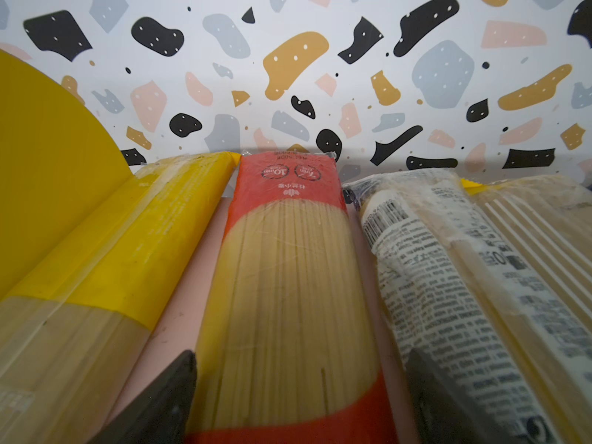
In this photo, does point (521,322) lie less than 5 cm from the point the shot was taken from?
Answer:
no
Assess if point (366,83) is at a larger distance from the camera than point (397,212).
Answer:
yes
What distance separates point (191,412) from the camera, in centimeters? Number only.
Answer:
8.8
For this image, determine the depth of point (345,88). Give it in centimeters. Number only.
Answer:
25.7
